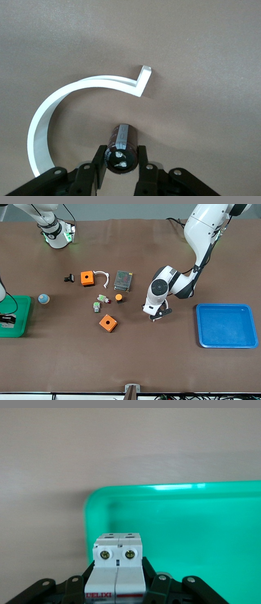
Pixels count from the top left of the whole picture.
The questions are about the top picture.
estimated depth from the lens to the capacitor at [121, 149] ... 5.1 inches
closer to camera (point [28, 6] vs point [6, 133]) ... point [28, 6]
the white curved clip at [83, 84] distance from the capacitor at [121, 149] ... 2.6 inches
